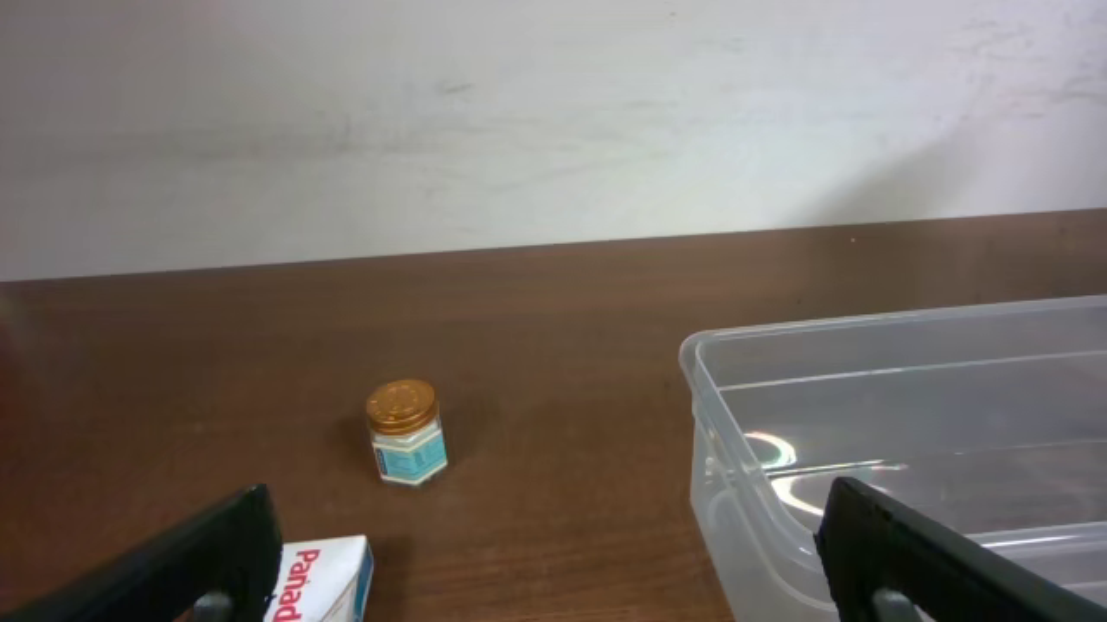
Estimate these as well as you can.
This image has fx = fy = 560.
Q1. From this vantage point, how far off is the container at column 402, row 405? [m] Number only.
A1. 0.309

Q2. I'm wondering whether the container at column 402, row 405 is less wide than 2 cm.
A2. No.

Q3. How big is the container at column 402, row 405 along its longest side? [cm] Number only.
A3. 6.1

